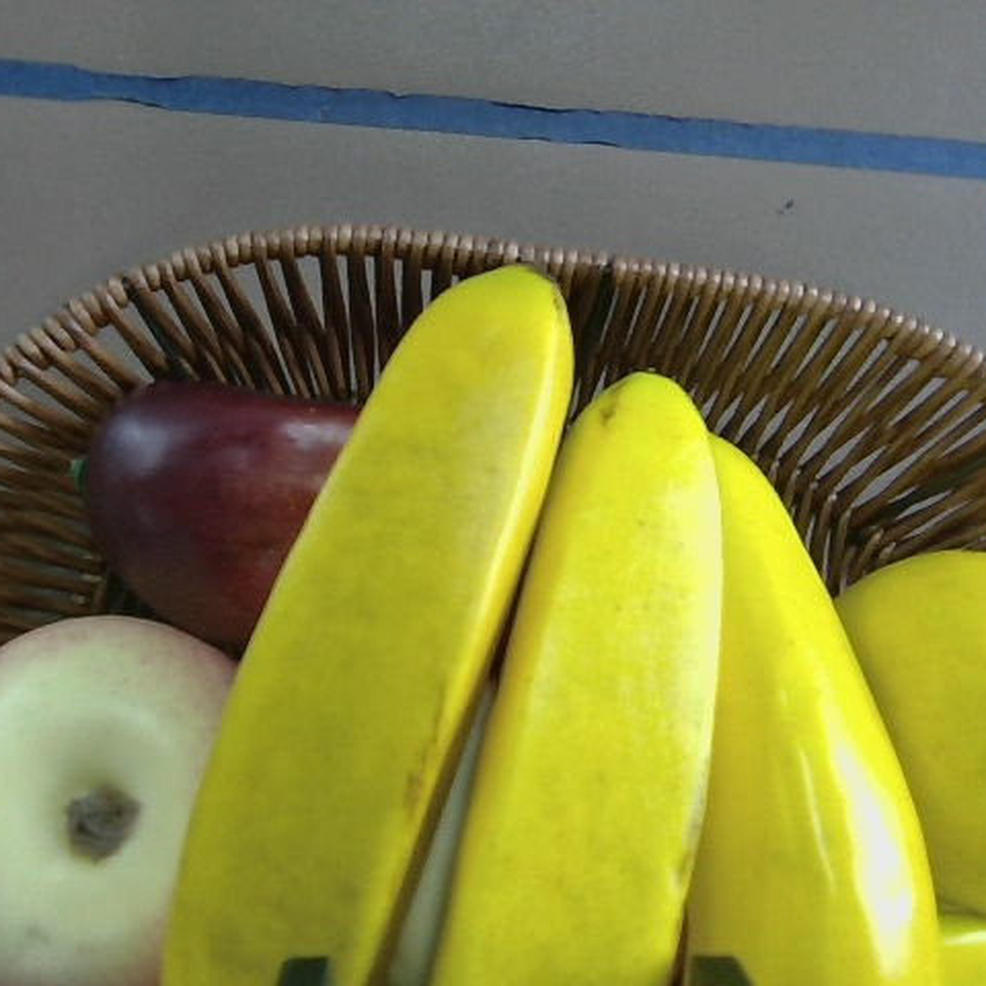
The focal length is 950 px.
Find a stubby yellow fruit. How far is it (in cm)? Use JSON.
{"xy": [966, 722], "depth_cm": 18.4}
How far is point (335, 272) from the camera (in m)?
0.217
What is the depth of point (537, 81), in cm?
25.9
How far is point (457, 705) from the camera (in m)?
0.151
